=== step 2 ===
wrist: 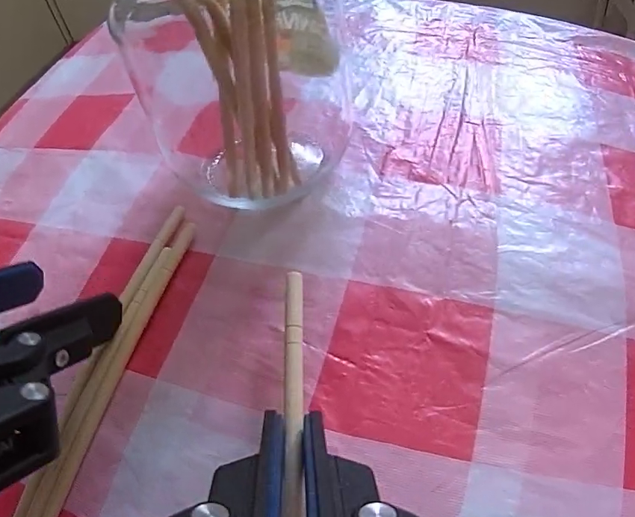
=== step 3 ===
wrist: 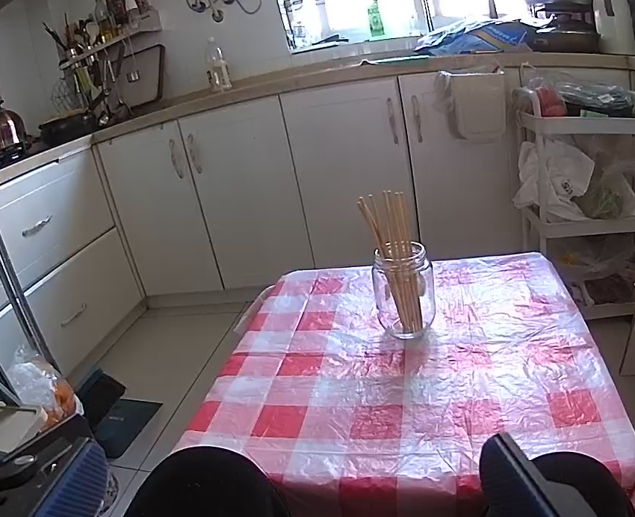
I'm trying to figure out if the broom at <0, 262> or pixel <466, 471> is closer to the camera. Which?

Pixel <466, 471>.

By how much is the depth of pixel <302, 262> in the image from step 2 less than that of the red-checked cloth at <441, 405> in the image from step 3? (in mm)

305 mm.

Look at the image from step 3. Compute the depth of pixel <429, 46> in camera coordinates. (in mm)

~1367 mm.

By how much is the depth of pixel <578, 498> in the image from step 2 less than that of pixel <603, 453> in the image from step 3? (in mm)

245 mm.

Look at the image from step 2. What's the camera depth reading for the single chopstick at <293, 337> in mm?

~140 mm.

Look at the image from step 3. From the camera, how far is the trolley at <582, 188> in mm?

~1025 mm.

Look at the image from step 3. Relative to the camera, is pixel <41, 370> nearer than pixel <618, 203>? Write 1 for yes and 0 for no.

1

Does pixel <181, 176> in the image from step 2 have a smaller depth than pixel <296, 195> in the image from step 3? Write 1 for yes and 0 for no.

1

